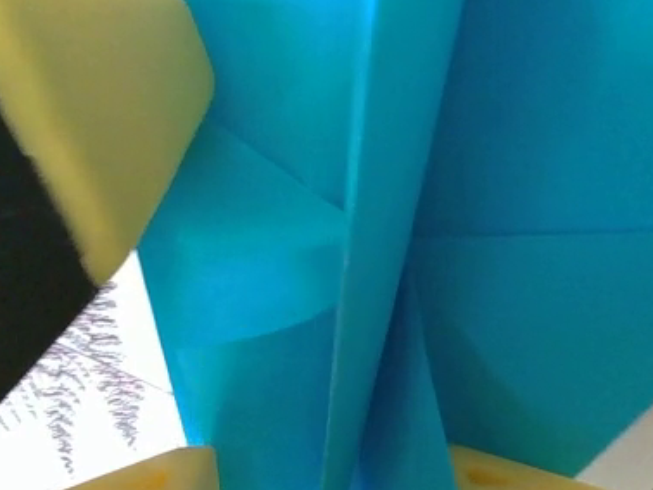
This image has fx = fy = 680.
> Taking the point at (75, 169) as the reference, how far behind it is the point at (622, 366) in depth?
2.2 centimetres
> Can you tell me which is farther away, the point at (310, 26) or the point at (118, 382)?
the point at (118, 382)
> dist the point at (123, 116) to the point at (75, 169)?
1.0 centimetres
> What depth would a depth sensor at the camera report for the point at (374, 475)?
9.2 centimetres
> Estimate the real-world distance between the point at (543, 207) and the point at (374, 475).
4.2 centimetres
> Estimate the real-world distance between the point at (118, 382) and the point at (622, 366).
8.9 centimetres
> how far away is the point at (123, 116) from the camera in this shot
7.6 centimetres
